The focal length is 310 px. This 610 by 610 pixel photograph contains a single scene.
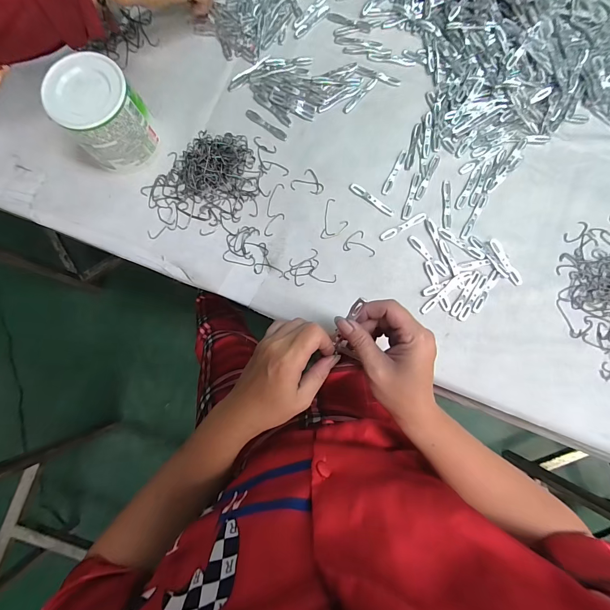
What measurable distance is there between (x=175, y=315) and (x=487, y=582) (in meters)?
1.138

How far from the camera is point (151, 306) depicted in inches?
44.97

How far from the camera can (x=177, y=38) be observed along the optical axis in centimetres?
45.6

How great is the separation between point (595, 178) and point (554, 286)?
0.167 metres

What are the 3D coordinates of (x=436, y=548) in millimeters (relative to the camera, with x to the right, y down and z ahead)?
(86, 159, 202)

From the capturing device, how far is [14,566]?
0.831 meters

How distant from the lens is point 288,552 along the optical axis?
0.693ft

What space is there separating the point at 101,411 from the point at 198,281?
101.3 centimetres

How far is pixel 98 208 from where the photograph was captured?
1.389ft

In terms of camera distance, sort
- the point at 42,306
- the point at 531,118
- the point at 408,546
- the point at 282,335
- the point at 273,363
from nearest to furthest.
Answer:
1. the point at 408,546
2. the point at 273,363
3. the point at 282,335
4. the point at 531,118
5. the point at 42,306

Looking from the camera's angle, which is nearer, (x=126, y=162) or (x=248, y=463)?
(x=248, y=463)

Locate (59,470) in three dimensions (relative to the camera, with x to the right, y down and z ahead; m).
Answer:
(-0.891, 0.600, 1.120)

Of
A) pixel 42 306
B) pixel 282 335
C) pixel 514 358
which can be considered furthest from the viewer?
pixel 42 306

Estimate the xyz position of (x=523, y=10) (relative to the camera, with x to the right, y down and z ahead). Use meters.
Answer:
(0.302, -0.407, 0.426)

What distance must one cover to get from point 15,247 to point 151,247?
1.209m

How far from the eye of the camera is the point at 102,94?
13.66 inches

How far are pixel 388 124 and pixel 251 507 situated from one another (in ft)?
1.592

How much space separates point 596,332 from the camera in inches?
15.72

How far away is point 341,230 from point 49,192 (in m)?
0.406

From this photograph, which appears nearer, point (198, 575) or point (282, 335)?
point (198, 575)

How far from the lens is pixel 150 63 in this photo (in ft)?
1.476

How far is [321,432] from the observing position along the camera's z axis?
12.23 inches

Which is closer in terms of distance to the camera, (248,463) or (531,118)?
(248,463)
